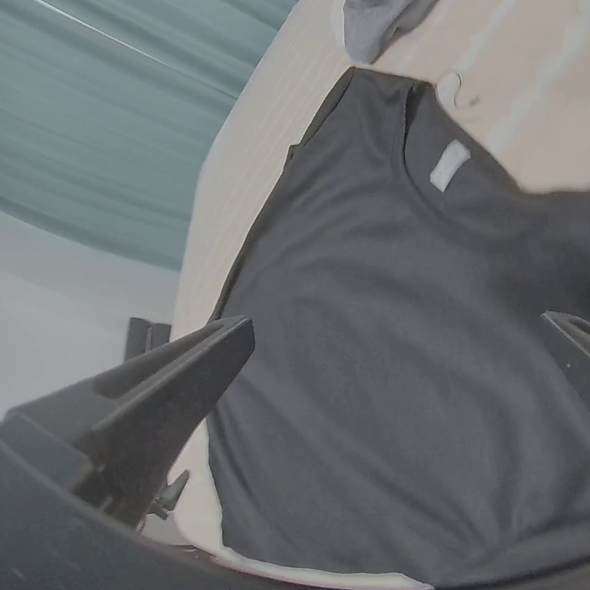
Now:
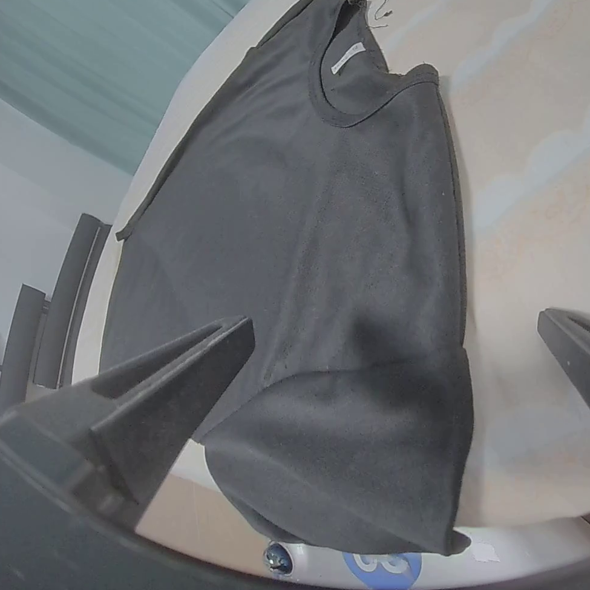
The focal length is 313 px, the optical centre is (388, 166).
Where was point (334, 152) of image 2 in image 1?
[492, 291]
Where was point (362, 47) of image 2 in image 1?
[465, 152]
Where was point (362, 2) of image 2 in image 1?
[428, 87]
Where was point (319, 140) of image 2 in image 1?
[460, 273]
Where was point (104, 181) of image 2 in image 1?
[142, 281]
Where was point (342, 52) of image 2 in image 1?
[435, 157]
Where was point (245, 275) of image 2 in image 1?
[416, 432]
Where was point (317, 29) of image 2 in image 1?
[376, 123]
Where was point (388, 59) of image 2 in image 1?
[509, 167]
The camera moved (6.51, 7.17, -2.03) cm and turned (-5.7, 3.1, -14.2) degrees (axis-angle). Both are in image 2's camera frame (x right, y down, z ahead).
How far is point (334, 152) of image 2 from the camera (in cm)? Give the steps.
Match in image 1: (492, 291)
Lens distortion: too large to triangulate
Depth ≈ 19.0 cm
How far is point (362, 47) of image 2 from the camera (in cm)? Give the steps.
Match in image 1: (465, 152)
Lens distortion: small
Corrected for the turn = (465, 152) rotated by (5.7, -3.1, 14.2) degrees = (453, 138)
Parallax in x = 453 − 362 = 91 px
Pixels from centre = 453 − 388 = 65 px
Depth = (focal length × move right − pixels from centre × move ahead) / parallax = (313 × 6.51 − 65 × (-2.03)) / 91 = (2037.63 − (-131.95)) / 91 = 2169.58 / 91 = 23.8 cm
